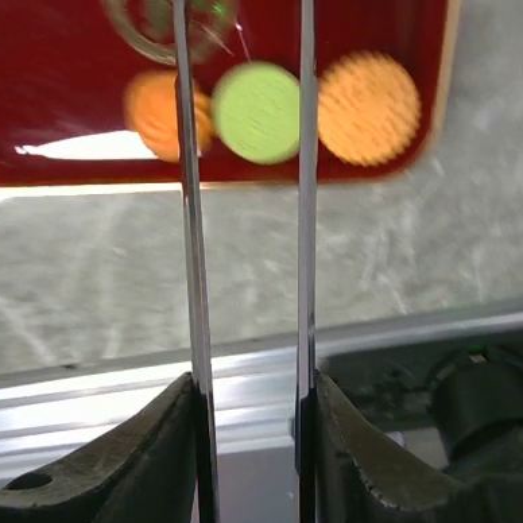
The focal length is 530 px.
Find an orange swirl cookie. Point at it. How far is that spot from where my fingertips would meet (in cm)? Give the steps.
Where the fingertips would meet: at (255, 386), depth ≈ 14.9 cm
Orange swirl cookie: at (367, 95), depth ≈ 24.0 cm
Forward = object depth - fingertip depth = 24.0 - 14.9 = 9.1 cm
Right of the fingertips ≈ 4.8 cm
Down from the fingertips ≈ -12.1 cm
Straight-line distance = sqrt(forward^2 + right^2 + down^2) = sqrt(9.1^2 + 4.8^2 + (-12.1)^2) = 15.9 cm
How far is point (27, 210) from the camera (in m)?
0.291
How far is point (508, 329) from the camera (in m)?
0.328
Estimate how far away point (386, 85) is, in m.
0.238
